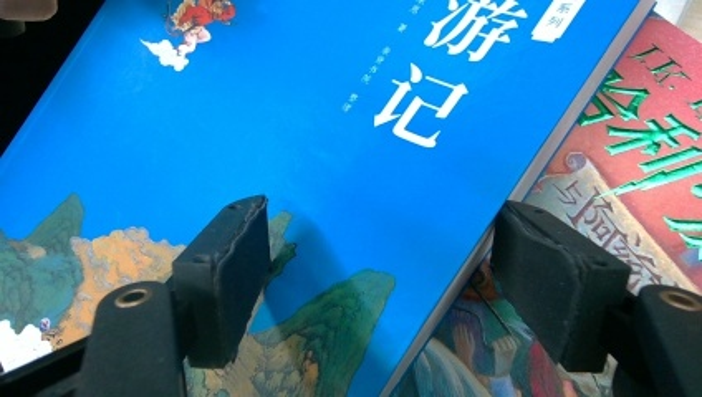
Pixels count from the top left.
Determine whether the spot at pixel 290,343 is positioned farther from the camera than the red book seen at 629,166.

No.

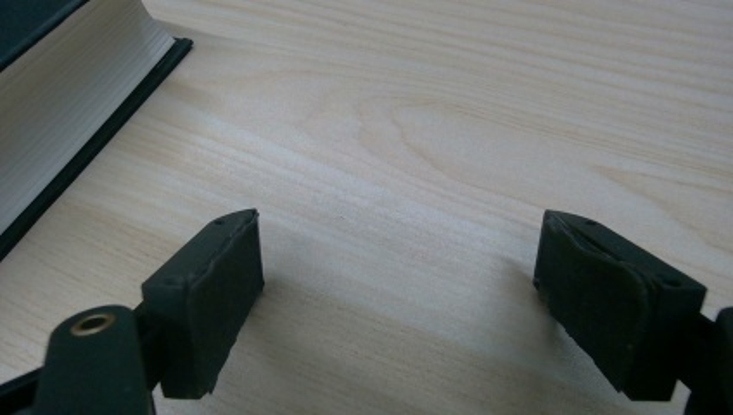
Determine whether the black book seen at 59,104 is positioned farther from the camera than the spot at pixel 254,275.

Yes.

